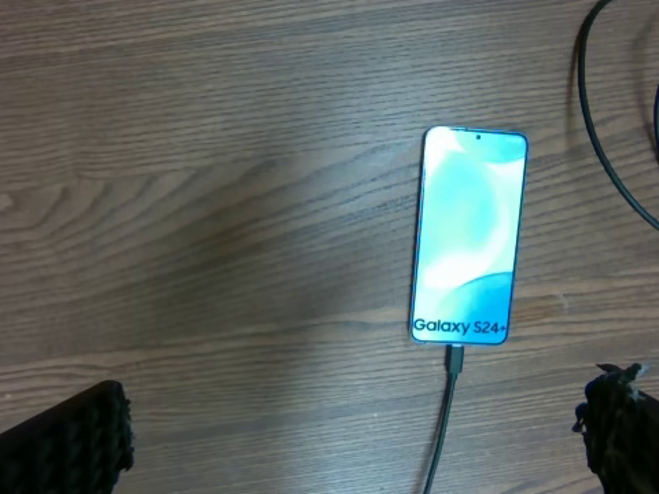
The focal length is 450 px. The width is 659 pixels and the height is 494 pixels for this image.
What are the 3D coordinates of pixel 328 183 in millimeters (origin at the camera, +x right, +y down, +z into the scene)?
(0, -46, 323)

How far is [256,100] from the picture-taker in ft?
1.033

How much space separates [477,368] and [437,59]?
0.233 meters

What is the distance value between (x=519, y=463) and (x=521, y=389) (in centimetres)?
6.4

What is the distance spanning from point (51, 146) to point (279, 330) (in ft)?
0.674

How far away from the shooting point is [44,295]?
0.326m

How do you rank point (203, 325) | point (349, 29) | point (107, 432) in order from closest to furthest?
point (107, 432), point (349, 29), point (203, 325)

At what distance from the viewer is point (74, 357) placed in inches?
13.08

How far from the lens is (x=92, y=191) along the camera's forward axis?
0.319 m

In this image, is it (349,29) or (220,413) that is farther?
(220,413)

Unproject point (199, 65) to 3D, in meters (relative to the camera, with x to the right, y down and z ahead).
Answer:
(-0.090, -0.126, 0.311)

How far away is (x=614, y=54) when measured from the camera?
317mm

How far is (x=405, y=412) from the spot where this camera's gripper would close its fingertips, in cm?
27.5

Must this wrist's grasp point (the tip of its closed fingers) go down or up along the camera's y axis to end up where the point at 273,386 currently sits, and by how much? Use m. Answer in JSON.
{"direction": "down", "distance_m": 0.072}

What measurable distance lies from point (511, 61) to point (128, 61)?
0.269 meters

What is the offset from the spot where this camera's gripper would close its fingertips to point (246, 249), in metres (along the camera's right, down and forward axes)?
(-0.062, -0.032, 0.232)

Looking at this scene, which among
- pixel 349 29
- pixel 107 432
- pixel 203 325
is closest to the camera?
pixel 107 432

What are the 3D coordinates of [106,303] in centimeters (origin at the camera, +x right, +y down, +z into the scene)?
(-16.2, 4.1, 32.8)

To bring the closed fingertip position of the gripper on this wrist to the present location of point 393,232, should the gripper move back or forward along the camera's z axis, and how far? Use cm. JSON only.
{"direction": "forward", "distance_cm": 23.4}

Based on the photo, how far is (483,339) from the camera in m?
0.332

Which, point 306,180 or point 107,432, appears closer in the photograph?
point 107,432

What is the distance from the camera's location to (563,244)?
33.4cm

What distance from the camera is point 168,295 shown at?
32.9cm

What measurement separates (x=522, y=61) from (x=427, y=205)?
0.410 ft

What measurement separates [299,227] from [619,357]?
27.5 centimetres

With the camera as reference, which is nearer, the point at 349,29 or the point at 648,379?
the point at 349,29

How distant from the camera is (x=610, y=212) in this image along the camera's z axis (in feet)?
1.089
